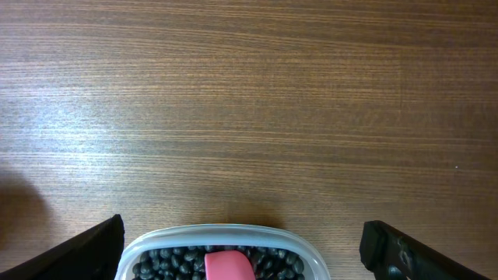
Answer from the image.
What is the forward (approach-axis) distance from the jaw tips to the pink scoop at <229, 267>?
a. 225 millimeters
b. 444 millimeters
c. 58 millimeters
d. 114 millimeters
c
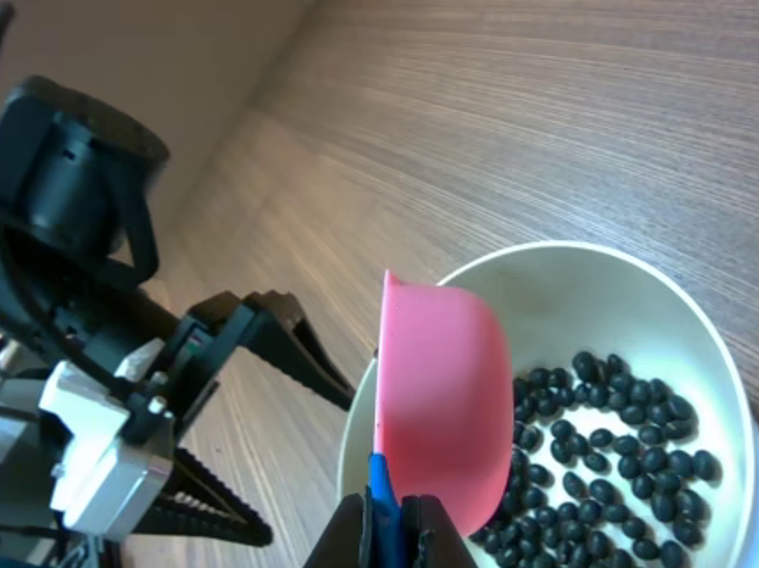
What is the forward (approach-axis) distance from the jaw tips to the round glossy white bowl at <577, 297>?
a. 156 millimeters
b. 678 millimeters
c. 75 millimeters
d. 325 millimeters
a
